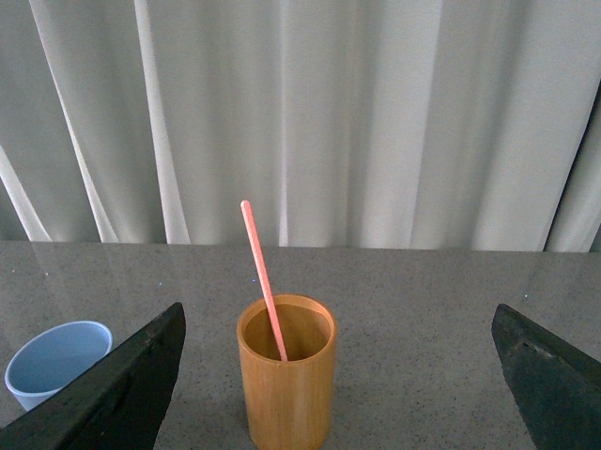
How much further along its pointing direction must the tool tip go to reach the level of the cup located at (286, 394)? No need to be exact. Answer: Moving straight along its axis, the tool tip reaches the level of the cup located at (286, 394) after 11 cm.
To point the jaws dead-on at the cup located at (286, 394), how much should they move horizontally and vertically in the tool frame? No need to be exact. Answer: The alignment correction needed for the cup located at (286, 394) in the gripper frame is 2 cm left and 19 cm down.
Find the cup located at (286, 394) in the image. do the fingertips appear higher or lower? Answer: In the image, the fingertips appear higher than the cup located at (286, 394).
